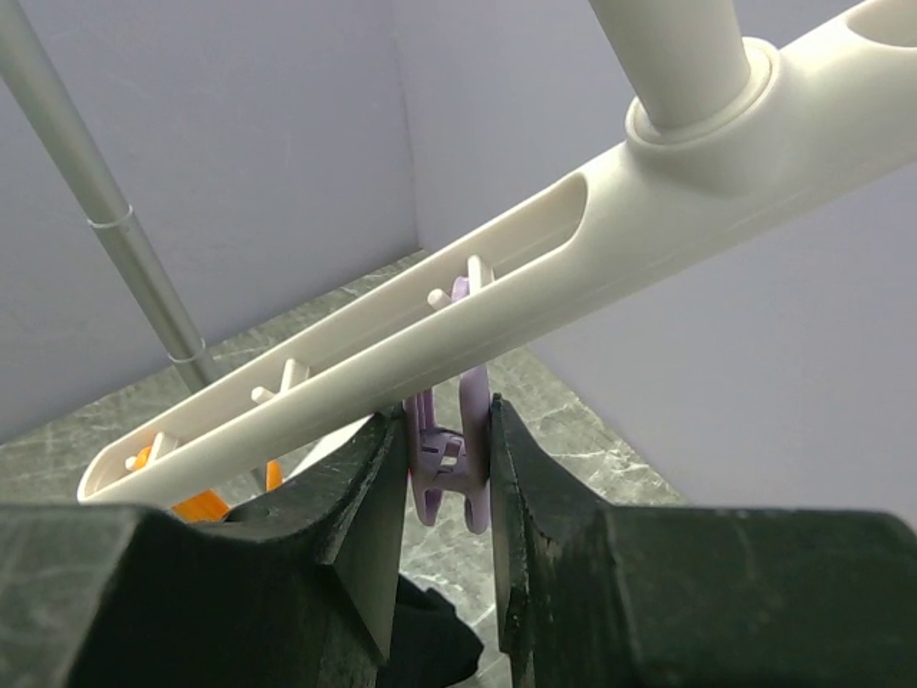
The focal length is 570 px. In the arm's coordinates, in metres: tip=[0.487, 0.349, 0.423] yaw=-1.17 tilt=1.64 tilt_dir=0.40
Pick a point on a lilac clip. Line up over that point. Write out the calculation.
Lilac clip: at (450, 459)
Where the gripper would land: (449, 411)
Error right in the image ~ 0.000 m
Error up in the image ~ -0.014 m
Image right, in the arm's axes = (cos(yaw), sin(yaw)) = (cos(-1.17), sin(-1.17)) = (0.390, -0.921)
Image up, in the arm's axes = (-sin(yaw), cos(yaw)) = (0.921, 0.390)
Move = error right * image right + error up * image up = 0.000 * (0.390, -0.921) + (-0.014) * (0.921, 0.390) = (-0.013, -0.005) m
Target = tip + move = (0.487, 0.349) + (-0.013, -0.005) = (0.474, 0.344) m
Length of the move = sqrt((-0.013)**2 + (-0.005)**2) = 0.014 m
Lined up to begin with (within 0.02 m)? 0.014 < 0.02, so yes
